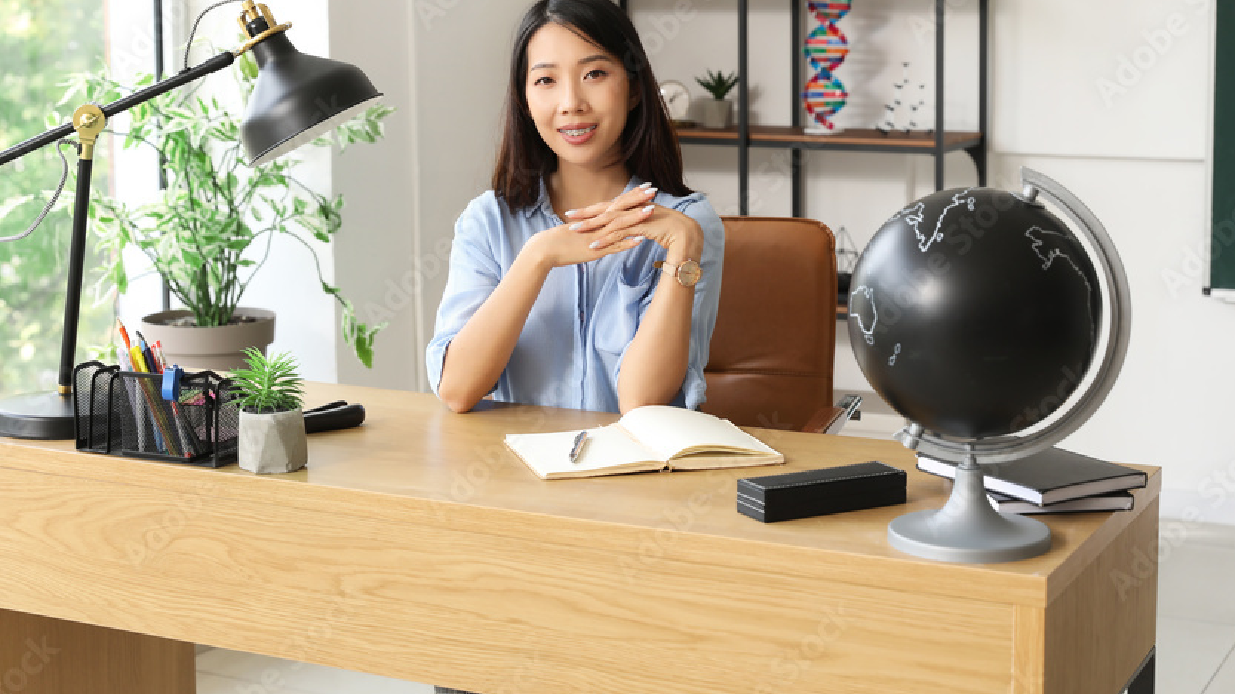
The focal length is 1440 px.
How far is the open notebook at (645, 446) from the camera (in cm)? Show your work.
Edge pixels: (510, 448), (747, 432)
Real span ≈ 30.0 cm
Span in the image = √((747 - 510)² + (448 - 432)²) = 238 px
Depth = focal length · real span / span in the image = 1440 · 30.0 / 238 = 181.5 cm
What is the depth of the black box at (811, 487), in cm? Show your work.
Edge pixels: (736, 503), (906, 480)
Real span ≈ 19.1 cm
Span in the image = √((906 - 736)² + (503 - 480)²) = 172 px
Depth = focal length · real span / span in the image = 1440 · 19.1 / 172 = 159.9 cm
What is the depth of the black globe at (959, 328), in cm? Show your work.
Edge pixels: (978, 186), (978, 440)
Real span ≈ 24.7 cm
Span in the image = 440 - 186 = 254 px
Depth = focal length · real span / span in the image = 1440 · 24.7 / 254 = 140.0 cm
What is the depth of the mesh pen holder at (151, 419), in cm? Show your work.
Edge pixels: (74, 406), (238, 420)
Real span ≈ 21.5 cm
Span in the image = √((238 - 74)² + (420 - 406)²) = 165 px
Depth = focal length · real span / span in the image = 1440 · 21.5 / 165 = 187.6 cm
